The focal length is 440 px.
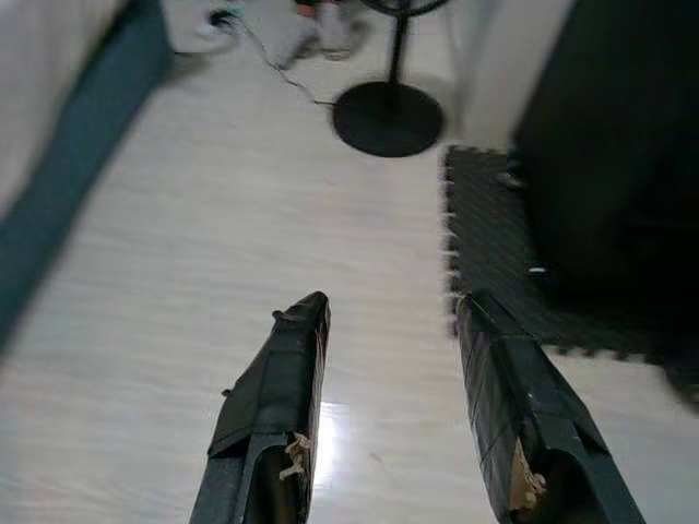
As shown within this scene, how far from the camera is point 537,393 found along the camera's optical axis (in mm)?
69

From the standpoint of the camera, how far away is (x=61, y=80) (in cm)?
87.6

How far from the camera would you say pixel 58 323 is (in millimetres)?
872

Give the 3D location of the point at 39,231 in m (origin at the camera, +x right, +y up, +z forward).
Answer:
(-0.621, 0.052, 0.884)

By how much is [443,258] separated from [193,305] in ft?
1.77

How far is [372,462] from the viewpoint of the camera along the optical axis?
2.436 ft

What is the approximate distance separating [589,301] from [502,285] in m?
0.16

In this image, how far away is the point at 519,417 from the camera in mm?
67

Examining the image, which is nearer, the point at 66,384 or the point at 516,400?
the point at 516,400

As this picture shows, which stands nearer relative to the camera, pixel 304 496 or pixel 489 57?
pixel 304 496

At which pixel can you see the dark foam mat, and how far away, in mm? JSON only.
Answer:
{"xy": [492, 241], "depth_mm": 984}

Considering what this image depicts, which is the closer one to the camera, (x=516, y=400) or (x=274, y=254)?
(x=516, y=400)

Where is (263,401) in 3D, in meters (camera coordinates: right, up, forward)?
(-0.013, -0.022, 0.068)

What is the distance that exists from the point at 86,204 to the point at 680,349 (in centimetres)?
129.0

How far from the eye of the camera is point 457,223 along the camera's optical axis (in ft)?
3.35

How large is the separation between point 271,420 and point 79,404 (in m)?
0.91

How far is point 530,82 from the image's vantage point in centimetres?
100.3

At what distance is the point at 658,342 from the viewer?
2.792 feet
